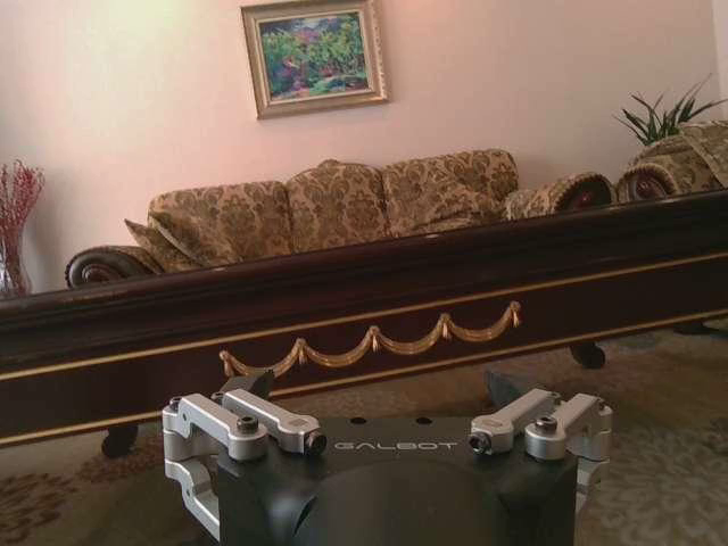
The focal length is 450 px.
Operator: What is the depth value of point column 241, row 240? Use metres. Format: JSON
Robot: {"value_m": 2.21}
Operator: Determine whether point column 181, row 205 is positioned farther from the camera than point column 503, row 72. Format: JSON
Robot: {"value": false}
Operator: Let me check the distance from point column 383, row 402 to point column 503, row 72. Use metres. Format: JSON
Robot: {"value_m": 2.19}
Operator: Which one is closer up, point column 457, row 355 or point column 383, row 402? Format: JSON
Robot: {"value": "point column 457, row 355"}
Operator: Can you tell how far point column 329, row 73 is from the camera? Use metres. Format: JSON
Robot: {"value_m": 2.54}
Operator: What's the distance to point column 156, row 294 from the camera position? Use metres. Format: JSON
Robot: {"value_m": 0.57}
Operator: Estimate, in the real 3D scene, the distance from point column 457, row 355 to point column 181, row 205. Use metres. Format: JSON
Robot: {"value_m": 1.93}
